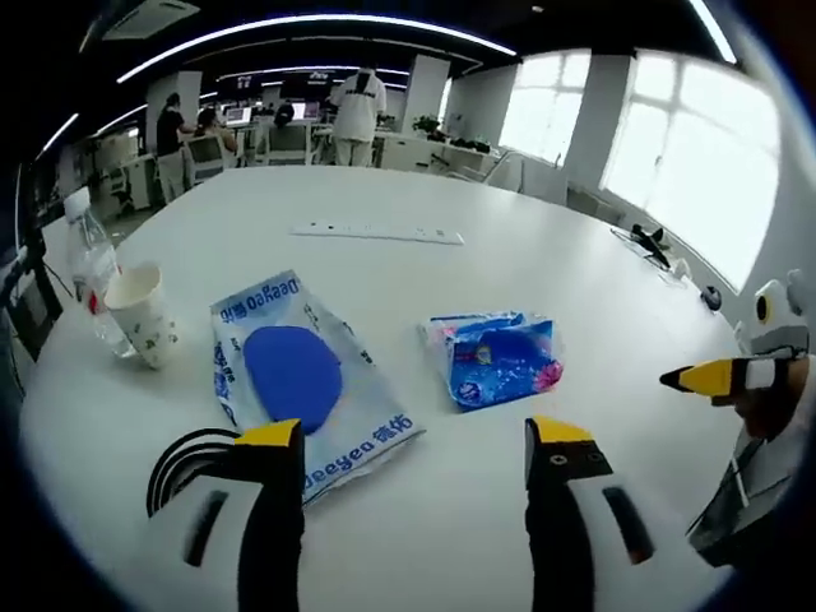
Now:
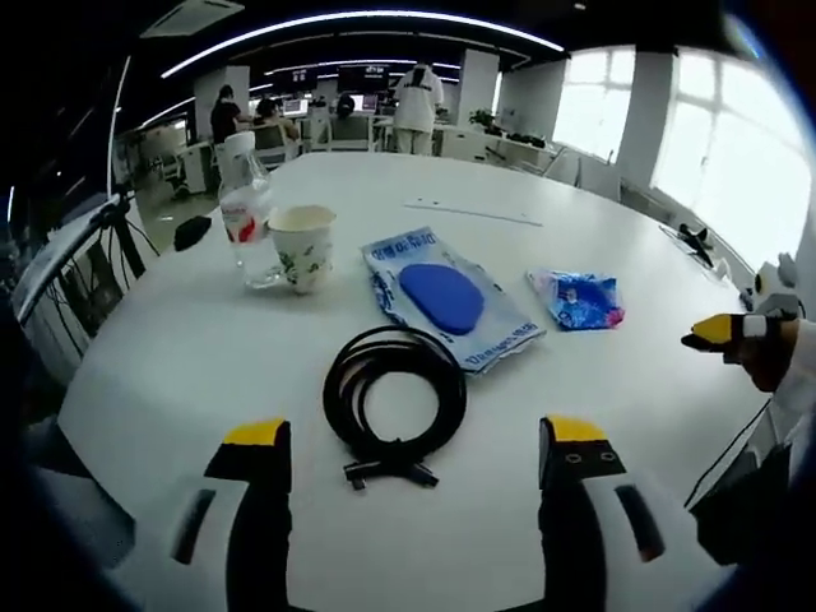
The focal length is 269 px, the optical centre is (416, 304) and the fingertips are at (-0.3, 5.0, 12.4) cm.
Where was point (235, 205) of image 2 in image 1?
[77, 276]
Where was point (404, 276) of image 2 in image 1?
[250, 345]
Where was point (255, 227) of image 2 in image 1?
[97, 299]
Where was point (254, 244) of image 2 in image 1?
[101, 316]
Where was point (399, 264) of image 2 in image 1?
[248, 328]
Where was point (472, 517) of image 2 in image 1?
out of view
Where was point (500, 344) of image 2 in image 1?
[349, 456]
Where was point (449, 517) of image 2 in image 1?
out of view
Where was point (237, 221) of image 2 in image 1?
[83, 292]
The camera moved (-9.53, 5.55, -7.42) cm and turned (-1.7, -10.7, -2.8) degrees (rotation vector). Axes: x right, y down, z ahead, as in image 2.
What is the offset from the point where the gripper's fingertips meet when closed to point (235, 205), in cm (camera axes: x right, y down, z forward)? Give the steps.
Match in image 1: (77, 276)
Lens distortion: noticeable, but triangulation still works here
With the camera's turn undone = (77, 276) rotated by (1.7, 10.7, 2.8) degrees = (184, 261)
Parallax in y = 261 - 205 = 56 px
Pixels from centre = 261 - 304 = -43 px
Depth = (focal length · move down - pixels from centre · move ahead) / parallax = (269 · 5.55 - (-43) · (-7.42)) / 56 = (1492.95 - 319.06) / 56 = 1173.89 / 56 = 21.0 cm
Right of the camera ≈ -18.0 cm
Down from the camera ≈ -9.7 cm
Offset = (right, down, depth) - fingertips = (-18.0, -9.7, 21.0) - (-0.3, 5.0, 12.4) = (-17.7, -14.7, 8.6) cm
Between the fingers? no
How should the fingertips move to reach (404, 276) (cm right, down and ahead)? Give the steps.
Match in image 1: (250, 345)
Lens distortion: too large to triangulate
Depth by eye ≈ 29.9 cm
Right of the camera = (x - centre x) · depth / focal length = (404 - 416) · 29.9 / 269 = -1.3 cm
Down from the camera = (y - centre y) · depth / focal length = (276 - 304) · 29.9 / 269 = -3.1 cm
Offset = (right, down, depth) - fingertips = (-1.3, -3.1, 29.9) - (-0.3, 5.0, 12.4) = (-1.0, -8.1, 17.5) cm
Between the fingers? no
